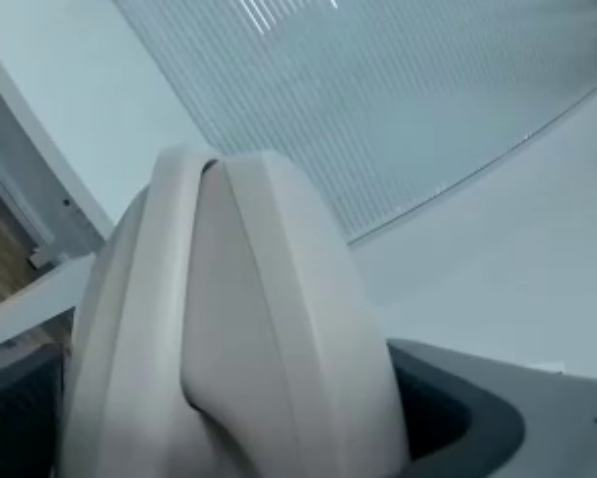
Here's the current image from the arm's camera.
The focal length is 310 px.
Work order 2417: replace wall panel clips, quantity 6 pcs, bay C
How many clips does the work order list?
6 pcs

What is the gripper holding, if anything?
Nothing that can be seen

Determine the additional camera distance of pixel (303, 72) over pixel (23, 374).
Around 712 mm, I think.

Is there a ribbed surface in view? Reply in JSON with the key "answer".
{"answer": "yes"}

How far apart, point to point, are pixel (43, 374) and the spot at (242, 289)?
Around 68 mm, point to point.

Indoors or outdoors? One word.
Indoors

